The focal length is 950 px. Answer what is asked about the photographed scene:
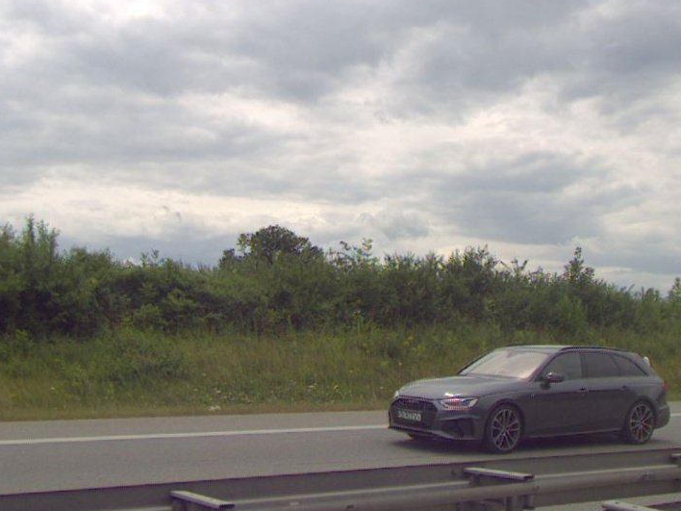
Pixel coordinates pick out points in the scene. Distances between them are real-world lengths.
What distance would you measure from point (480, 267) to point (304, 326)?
8779 millimetres

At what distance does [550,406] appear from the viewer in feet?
45.8

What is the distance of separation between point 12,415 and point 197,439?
3.70m

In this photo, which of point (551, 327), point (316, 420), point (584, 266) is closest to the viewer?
point (316, 420)

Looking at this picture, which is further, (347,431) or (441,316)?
(441,316)

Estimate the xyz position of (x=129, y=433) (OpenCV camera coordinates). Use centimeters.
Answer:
(-290, 234, 1265)

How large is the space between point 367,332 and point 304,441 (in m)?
13.5

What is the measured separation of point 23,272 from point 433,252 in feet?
45.5

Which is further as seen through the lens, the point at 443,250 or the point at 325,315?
the point at 443,250

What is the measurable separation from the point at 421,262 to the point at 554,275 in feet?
17.2

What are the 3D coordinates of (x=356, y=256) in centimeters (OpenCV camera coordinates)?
(42, 5, 2873)

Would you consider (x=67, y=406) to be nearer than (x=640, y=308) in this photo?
Yes

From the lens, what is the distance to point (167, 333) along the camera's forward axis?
916 inches

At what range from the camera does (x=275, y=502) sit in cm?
458

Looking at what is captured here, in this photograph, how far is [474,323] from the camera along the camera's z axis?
28.5 metres

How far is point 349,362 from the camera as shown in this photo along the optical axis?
2405 centimetres

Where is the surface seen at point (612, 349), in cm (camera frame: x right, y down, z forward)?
(860, 294, 3099)

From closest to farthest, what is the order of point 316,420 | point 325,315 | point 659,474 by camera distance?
point 659,474
point 316,420
point 325,315

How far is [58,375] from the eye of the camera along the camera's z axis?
63.3ft

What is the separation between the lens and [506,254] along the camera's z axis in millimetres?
31793

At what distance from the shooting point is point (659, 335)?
32976 millimetres

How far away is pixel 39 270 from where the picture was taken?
21672mm

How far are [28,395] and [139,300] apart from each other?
18.7ft
